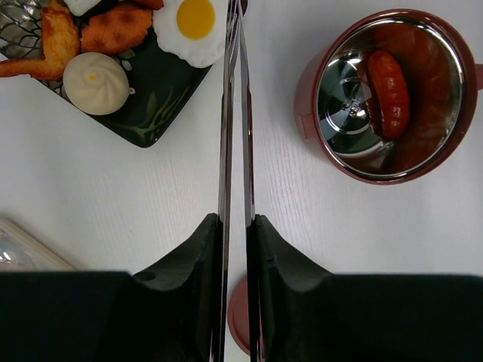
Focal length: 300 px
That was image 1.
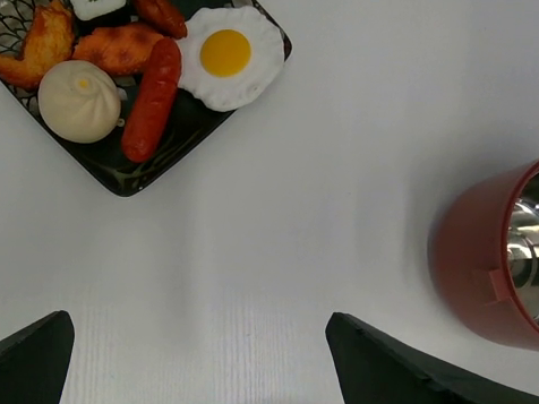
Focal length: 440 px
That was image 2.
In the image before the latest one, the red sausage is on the right.
